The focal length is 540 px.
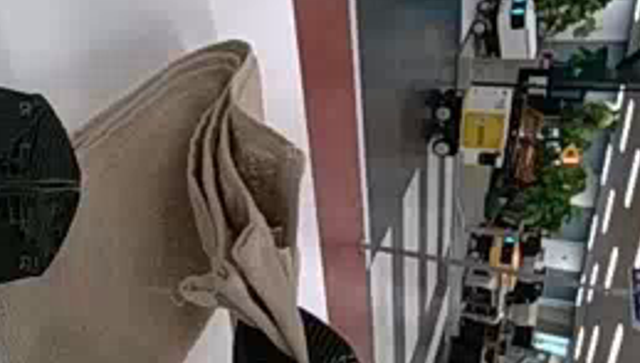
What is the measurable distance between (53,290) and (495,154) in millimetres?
5400

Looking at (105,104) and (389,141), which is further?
(389,141)

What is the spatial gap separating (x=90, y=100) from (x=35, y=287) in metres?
0.101

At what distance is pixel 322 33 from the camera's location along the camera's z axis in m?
2.779

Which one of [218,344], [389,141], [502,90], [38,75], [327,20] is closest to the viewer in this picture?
[38,75]

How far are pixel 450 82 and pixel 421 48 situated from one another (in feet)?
5.043

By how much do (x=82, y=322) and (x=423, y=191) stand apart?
17.516 feet

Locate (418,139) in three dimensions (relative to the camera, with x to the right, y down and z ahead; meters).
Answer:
(0.880, -0.384, 5.034)

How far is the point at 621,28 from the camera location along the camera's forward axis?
449.10 inches

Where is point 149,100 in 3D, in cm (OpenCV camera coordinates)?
(-9.2, -4.4, 28.0)

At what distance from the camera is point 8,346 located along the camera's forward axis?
23.8 cm

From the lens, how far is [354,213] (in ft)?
11.979

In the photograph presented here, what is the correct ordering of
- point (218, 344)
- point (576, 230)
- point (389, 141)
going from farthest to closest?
point (576, 230), point (389, 141), point (218, 344)

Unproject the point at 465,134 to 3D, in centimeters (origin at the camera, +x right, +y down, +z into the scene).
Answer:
(138.0, -45.3, 536.1)

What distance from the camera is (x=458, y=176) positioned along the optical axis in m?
7.159

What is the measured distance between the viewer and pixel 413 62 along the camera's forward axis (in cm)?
459.4

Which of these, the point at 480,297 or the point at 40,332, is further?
the point at 480,297

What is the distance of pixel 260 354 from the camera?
9.69 inches

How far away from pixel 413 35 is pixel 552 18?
4.692 metres

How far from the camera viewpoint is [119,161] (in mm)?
273

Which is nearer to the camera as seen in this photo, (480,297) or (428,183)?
(428,183)

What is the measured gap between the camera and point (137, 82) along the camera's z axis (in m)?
0.306

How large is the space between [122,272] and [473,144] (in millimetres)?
5338
